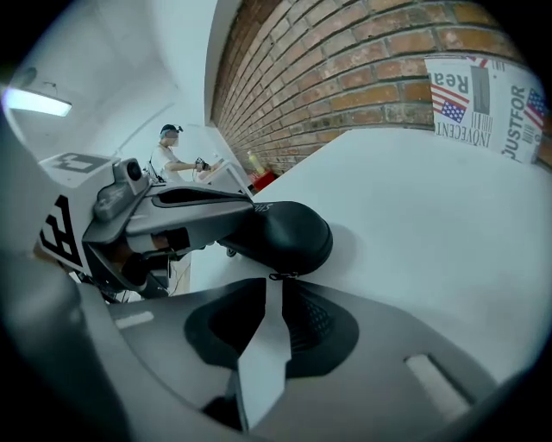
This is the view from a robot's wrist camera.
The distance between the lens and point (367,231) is 11.9cm.
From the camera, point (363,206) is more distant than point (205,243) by 4.9cm.
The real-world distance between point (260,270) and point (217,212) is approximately 8.6cm.
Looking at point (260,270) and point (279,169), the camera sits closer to point (260,270).
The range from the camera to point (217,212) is 9.5cm.
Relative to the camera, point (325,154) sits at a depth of 30.4cm.
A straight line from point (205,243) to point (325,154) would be 33.0cm long.
